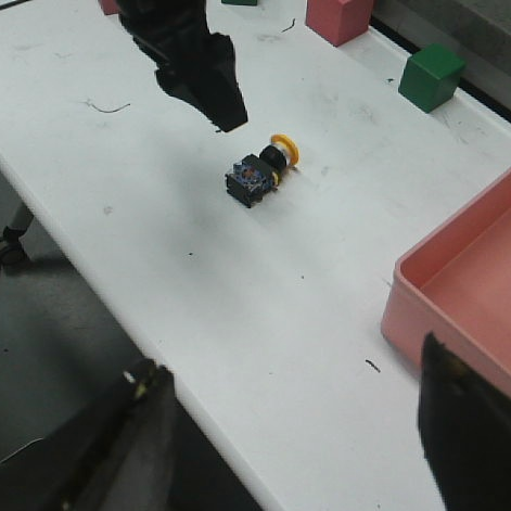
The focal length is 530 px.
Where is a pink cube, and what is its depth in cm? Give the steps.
Location: (337, 21)
Edges: (306, 23), (368, 23)
Size in the image = 368 - 306 = 62 px
Actual size: about 7.9 cm
Depth = focal length * actual size / size in the image = 530 * 7.9 / 62 = 67.5 cm
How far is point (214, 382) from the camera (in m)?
0.43
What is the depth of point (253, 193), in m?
0.52
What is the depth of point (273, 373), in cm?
43.8
